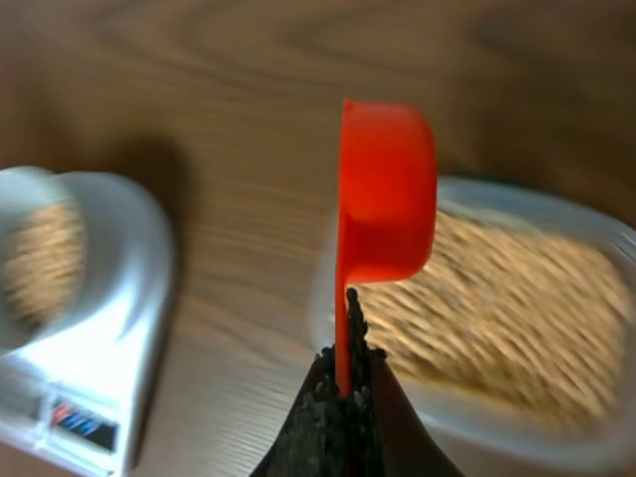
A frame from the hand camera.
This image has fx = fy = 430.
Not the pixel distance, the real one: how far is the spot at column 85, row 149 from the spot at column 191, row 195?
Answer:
118 millimetres
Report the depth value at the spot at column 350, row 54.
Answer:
314 millimetres
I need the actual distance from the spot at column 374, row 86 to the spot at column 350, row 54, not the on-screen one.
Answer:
32 millimetres
